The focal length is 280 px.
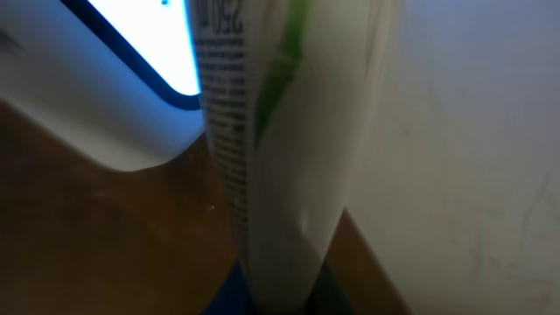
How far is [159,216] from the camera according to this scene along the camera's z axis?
186mm

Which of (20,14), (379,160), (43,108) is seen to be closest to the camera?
(20,14)

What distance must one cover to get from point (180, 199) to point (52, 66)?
0.12m

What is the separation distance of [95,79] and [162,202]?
0.10m

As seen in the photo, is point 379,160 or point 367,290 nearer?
point 379,160

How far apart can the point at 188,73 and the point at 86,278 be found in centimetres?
12.5

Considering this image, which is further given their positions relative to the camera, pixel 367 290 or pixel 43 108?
pixel 367 290

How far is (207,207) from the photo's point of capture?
0.709ft

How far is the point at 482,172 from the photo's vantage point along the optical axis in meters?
0.23

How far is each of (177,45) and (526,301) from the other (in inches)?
18.86

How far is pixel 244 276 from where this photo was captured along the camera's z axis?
7.1 centimetres

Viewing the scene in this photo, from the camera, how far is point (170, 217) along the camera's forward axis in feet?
0.63

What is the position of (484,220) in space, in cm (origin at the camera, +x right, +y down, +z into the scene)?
(20.3, 6.3, 27.6)

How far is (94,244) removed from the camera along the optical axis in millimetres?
156

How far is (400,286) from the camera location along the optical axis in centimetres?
45.7

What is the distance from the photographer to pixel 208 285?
0.21 metres

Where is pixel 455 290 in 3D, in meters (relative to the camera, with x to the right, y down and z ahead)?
(0.254, 0.191, 0.401)
